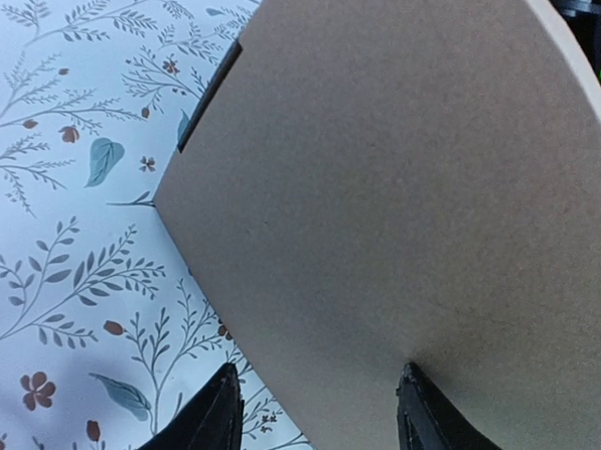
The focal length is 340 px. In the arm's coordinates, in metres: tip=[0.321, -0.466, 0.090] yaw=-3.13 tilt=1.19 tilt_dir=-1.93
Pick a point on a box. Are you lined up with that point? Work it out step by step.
Box: pixel (401, 184)
Spot straight below the gripper: (200, 387)
Gap right in the image ≈ -0.015 m, after correcting for the viewing angle (in raw pixels, the point is right of the landing spot)
Gap up in the image ≈ 0.040 m
Image right, in the arm's axes = (cos(yaw), sin(yaw)) = (cos(-3.13), sin(-3.13)) = (-1.000, -0.012)
Image up, in the arm's axes = (-sin(yaw), cos(yaw)) = (0.012, -1.000)
Move = gap right · image right + gap up · image up = -0.015 · (-1.000, -0.012) + 0.040 · (0.012, -1.000) = (0.015, -0.040) m
Target = tip + move = (0.321, -0.466) + (0.015, -0.040) = (0.336, -0.506) m
Length of the move = √(0.015² + (-0.040)²) = 0.043 m
Lined up (within 0.02 m)? 0.043 ≥ 0.02, so no
